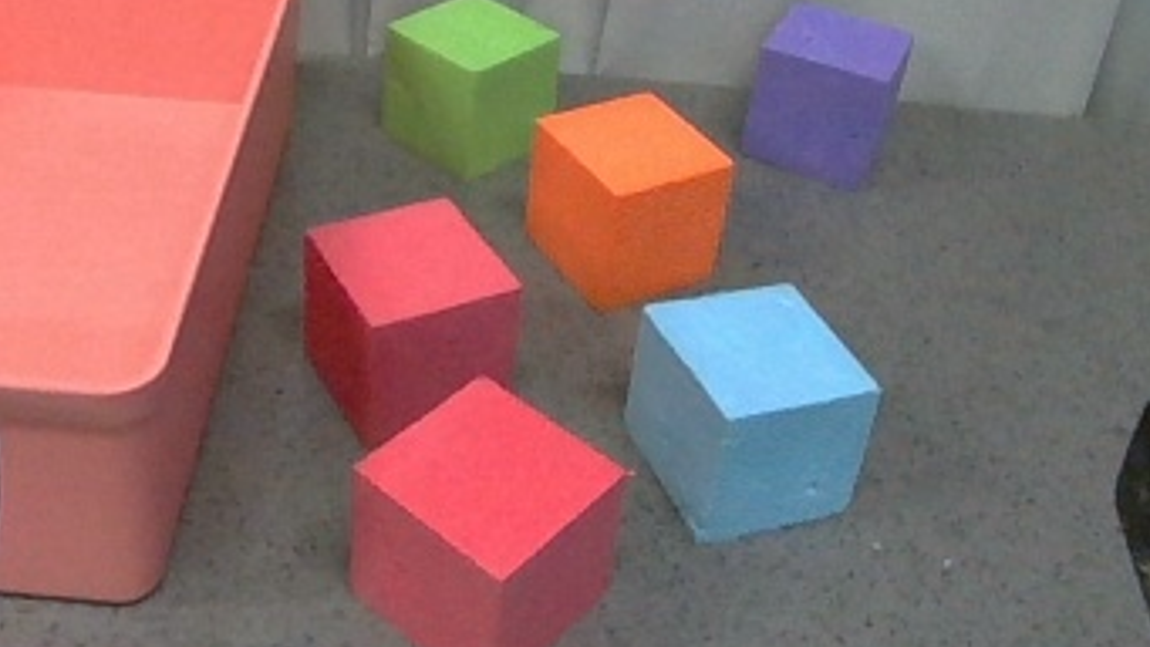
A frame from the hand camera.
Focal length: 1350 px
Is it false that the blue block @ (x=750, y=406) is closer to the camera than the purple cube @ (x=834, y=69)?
no

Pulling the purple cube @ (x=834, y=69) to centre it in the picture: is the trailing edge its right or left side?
right

